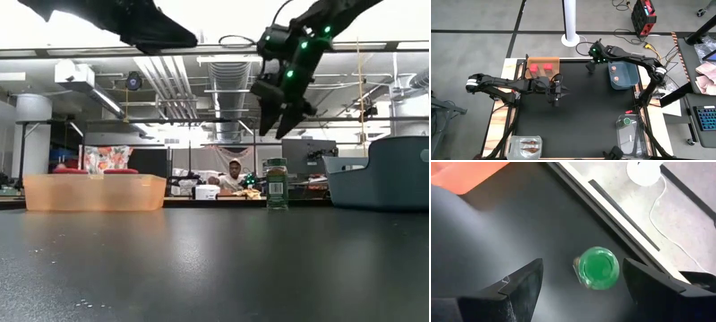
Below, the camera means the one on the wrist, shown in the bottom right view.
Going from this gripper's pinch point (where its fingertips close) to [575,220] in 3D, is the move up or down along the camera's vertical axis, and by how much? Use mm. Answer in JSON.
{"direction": "up", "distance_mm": 60}

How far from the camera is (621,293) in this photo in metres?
0.261

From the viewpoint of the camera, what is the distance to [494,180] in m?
0.290

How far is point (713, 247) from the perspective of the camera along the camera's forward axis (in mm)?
1172

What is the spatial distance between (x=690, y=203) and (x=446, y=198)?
1604 millimetres

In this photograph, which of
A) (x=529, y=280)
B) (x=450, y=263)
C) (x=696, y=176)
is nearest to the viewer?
(x=529, y=280)

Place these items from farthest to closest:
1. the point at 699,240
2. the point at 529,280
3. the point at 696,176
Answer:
the point at 696,176 → the point at 699,240 → the point at 529,280

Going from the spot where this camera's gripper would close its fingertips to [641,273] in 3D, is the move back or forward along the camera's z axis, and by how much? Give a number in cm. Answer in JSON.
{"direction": "back", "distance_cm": 2.5}

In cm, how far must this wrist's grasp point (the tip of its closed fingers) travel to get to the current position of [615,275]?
7.0

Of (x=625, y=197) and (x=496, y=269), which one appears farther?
(x=625, y=197)

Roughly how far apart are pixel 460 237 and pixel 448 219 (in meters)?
0.045

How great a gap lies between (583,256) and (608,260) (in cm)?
2.9

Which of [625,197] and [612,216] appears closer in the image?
[612,216]

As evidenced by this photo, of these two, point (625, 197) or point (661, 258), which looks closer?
point (661, 258)

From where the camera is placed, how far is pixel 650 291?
7.7cm

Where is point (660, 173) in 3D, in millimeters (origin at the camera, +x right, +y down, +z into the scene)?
(785, -599, 1273)

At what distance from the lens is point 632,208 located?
1.190 meters

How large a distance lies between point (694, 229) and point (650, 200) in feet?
1.432

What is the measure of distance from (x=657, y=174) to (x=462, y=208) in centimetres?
143.0

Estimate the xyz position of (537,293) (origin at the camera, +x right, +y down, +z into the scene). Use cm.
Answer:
(-2.2, 3.3, 9.3)

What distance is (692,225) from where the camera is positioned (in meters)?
1.199

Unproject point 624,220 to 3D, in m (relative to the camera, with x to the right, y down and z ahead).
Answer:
(0.102, -0.041, 0.279)

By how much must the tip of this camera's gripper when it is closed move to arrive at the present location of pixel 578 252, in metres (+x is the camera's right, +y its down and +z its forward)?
(0.001, 0.003, 0.164)

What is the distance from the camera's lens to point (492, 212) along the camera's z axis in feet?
0.908

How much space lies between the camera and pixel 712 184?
1.323 m

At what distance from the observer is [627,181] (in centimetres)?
123.6

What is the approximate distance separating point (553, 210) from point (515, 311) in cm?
24.0
